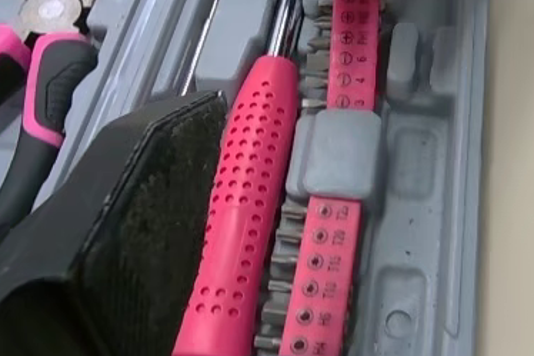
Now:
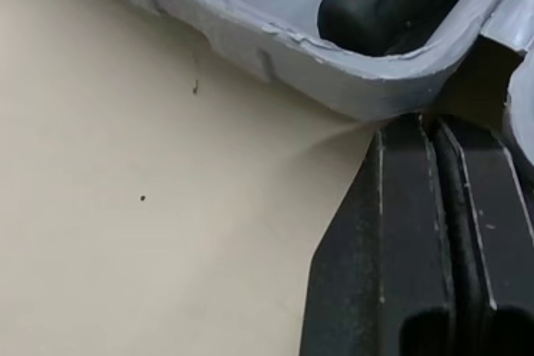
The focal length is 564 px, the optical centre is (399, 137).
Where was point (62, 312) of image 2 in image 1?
out of view
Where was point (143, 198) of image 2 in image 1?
out of view
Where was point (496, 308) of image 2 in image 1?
out of view
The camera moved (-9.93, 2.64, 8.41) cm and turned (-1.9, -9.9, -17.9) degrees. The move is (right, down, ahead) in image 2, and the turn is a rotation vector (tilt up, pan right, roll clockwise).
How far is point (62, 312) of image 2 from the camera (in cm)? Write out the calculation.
In image 1: out of view, so can't triangulate
Estimated depth ≈ 9.0 cm
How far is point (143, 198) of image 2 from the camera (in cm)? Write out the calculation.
In image 1: out of view, so can't triangulate
Estimated depth ≈ 9.8 cm
